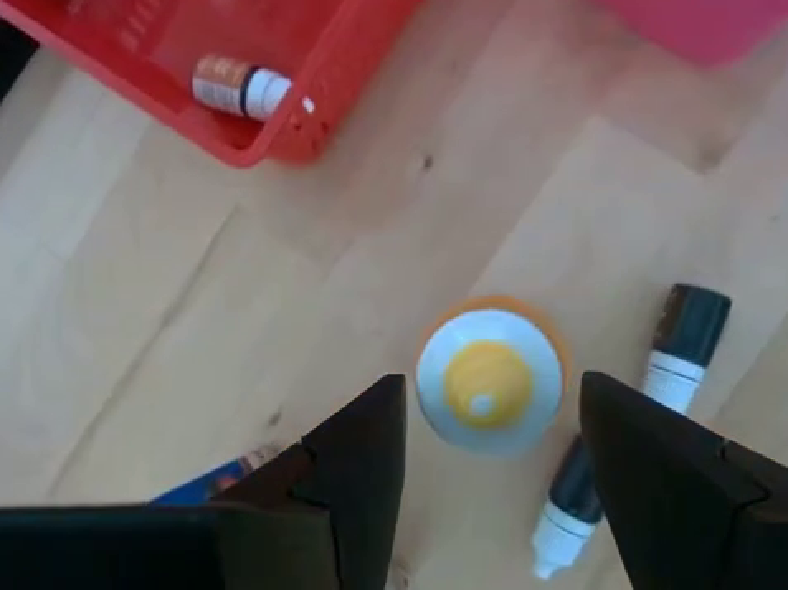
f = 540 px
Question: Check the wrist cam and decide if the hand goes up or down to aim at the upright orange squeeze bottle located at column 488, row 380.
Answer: up

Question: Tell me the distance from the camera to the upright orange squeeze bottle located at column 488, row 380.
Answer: 9.3 cm

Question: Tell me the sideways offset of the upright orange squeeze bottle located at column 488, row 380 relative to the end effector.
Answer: left by 0.2 cm

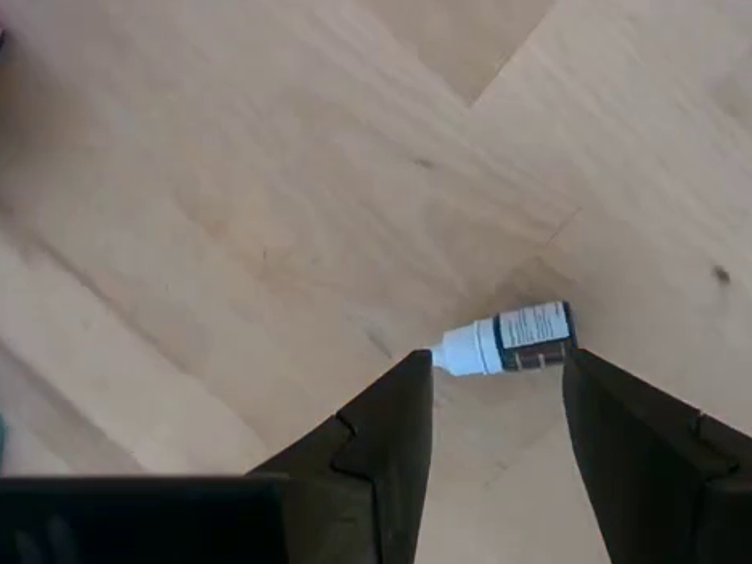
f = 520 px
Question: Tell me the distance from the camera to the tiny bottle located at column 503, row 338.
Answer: 15.4 cm

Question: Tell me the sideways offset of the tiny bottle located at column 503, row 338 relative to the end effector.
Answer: right by 0.6 cm

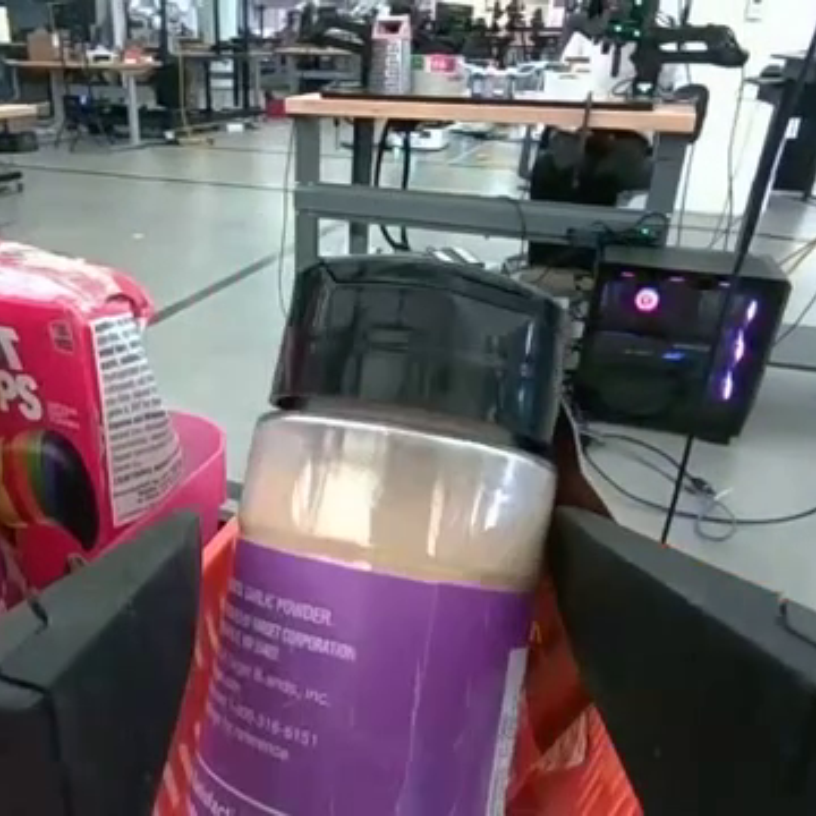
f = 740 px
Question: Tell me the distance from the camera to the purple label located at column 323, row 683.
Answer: 9.2 cm

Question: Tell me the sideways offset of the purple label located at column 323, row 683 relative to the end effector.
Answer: left by 0.8 cm

